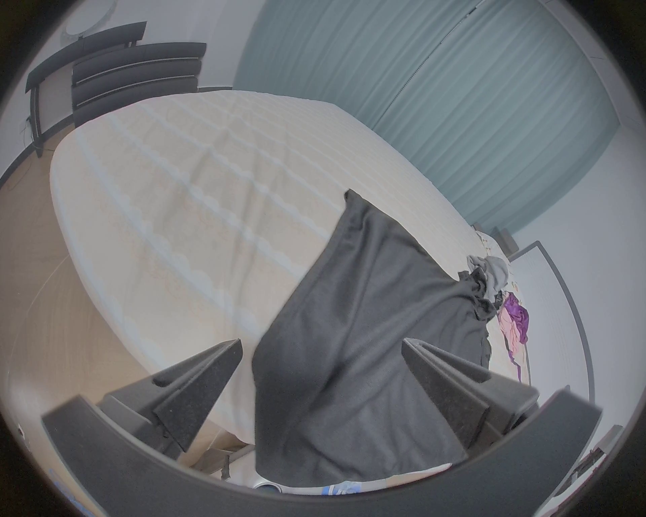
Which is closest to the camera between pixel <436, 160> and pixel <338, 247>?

pixel <338, 247>

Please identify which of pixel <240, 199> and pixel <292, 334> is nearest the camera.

pixel <292, 334>

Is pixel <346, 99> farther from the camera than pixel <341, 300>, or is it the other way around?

pixel <346, 99>

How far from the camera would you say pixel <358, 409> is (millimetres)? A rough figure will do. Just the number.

138

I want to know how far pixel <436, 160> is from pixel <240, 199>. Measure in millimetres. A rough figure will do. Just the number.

1639

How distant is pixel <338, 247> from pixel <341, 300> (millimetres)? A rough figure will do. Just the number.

80

